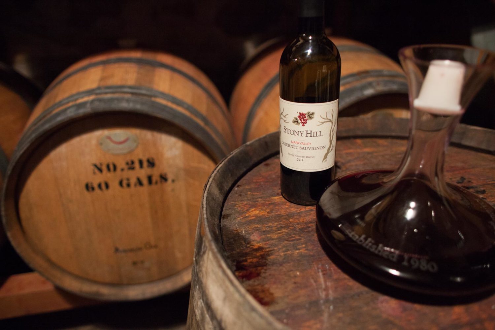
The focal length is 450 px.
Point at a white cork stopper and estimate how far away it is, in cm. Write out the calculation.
Pixel: (442, 88)
Endpoints: (432, 112), (452, 61)
Size in the image = sqrt((452 - 432)^2 + (112 - 61)^2) = 55 px
Actual size ≈ 6.1 cm
Distance from the camera = focal length * actual size / size in the image = 450 * 6.1 / 55 = 49.9 cm
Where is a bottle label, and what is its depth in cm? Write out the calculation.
Pixel: (308, 135)
Endpoints: (306, 170), (309, 103)
Size in the image = sqrt((309 - 306)^2 + (170 - 103)^2) = 67 px
Actual size ≈ 9.8 cm
Distance from the camera = focal length * actual size / size in the image = 450 * 9.8 / 67 = 65.8 cm
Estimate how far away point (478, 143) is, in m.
0.854
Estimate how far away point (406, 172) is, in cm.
60.9
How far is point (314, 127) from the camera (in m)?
0.649
